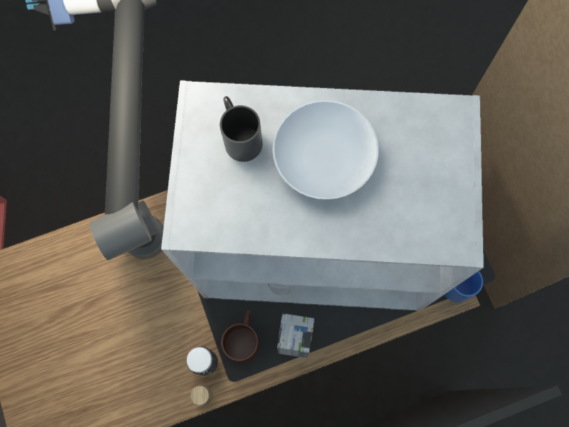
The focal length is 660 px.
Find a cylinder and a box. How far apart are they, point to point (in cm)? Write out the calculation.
Cylinder: at (201, 395), depth ≈ 147.3 cm
Box: at (295, 335), depth ≈ 139.3 cm
Gap in the image plane ≈ 25.5 cm
Depth gap = 147.3 − 139.3 = 8.0 cm
Distance = √(gap in the image plane² + depth gap²) = √(25.5² + 8.0²) = 26.7 cm
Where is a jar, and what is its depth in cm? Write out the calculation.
Pixel: (202, 361)
Opposite edges: (202, 346), (202, 375)
Size in pixels = 375 − 346 = 29 px
Actual size ≈ 6.2 cm
Depth = focal length × actual size ÷ size in pixels = 660 × 6.2 ÷ 29 = 141.1 cm
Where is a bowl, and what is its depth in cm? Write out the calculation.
Pixel: (325, 149)
Opposite edges: (272, 149), (378, 149)
Size in pixels = 378 − 272 = 106 px
Actual size ≈ 17.3 cm
Depth = focal length × actual size ÷ size in pixels = 660 × 17.3 ÷ 106 = 107.7 cm
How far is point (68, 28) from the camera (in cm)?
268.5
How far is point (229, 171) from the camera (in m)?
1.123
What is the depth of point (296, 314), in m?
1.606
